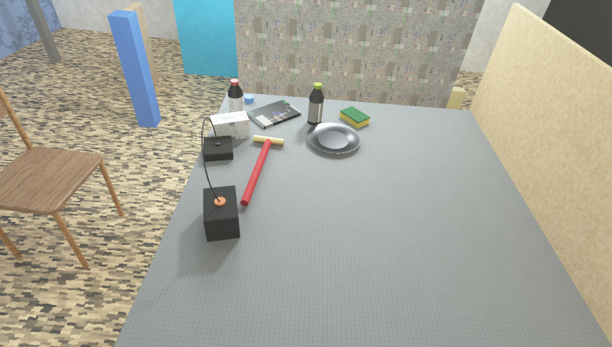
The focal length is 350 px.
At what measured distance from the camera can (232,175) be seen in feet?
3.760

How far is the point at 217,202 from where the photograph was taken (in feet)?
3.047

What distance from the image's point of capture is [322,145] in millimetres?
1290

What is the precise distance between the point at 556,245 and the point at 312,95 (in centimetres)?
89.8

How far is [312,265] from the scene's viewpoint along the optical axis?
90.4cm

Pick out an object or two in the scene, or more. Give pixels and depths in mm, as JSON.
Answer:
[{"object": "plate", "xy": [333, 137], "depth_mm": 1337}, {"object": "bottle", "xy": [235, 97], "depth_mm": 1343}, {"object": "book", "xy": [273, 113], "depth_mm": 1422}, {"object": "box", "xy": [231, 125], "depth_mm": 1248}]

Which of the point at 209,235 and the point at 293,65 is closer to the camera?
the point at 209,235

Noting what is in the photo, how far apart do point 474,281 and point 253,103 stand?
41.57 inches

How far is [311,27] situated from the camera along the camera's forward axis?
65.29 inches

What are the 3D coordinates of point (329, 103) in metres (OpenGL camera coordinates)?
(0.102, 0.303, -1.538)

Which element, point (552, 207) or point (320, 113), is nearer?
point (552, 207)

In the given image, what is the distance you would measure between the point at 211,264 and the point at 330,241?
0.317 meters

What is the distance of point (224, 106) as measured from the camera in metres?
1.464

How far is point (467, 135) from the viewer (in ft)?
4.640

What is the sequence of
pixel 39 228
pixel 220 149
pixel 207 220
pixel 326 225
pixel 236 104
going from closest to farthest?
pixel 207 220 → pixel 326 225 → pixel 220 149 → pixel 236 104 → pixel 39 228

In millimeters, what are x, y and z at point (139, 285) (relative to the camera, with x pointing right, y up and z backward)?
(-871, -584, -1852)

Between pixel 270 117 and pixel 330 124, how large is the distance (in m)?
0.239

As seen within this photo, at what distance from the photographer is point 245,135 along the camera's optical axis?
129.6 centimetres
